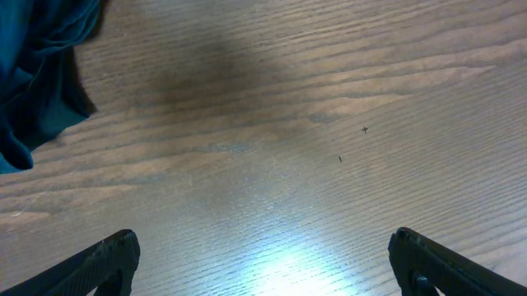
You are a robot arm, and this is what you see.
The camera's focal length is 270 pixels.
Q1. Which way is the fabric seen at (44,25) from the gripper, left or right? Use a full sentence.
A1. To grasp the fabric seen at (44,25), the jaws have to slide left.

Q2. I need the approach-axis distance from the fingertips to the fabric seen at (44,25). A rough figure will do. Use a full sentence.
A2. For the fingertips to be even with the fabric seen at (44,25), the arm must advance 13 cm.

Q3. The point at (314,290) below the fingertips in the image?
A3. Yes.

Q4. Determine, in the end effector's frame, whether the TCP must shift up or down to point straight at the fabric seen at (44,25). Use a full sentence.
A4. In the gripper frame, pointing straight at the fabric seen at (44,25) requires the gripper to move up.

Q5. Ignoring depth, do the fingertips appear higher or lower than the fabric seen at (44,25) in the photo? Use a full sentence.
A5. The fingertips are lower in the photo.

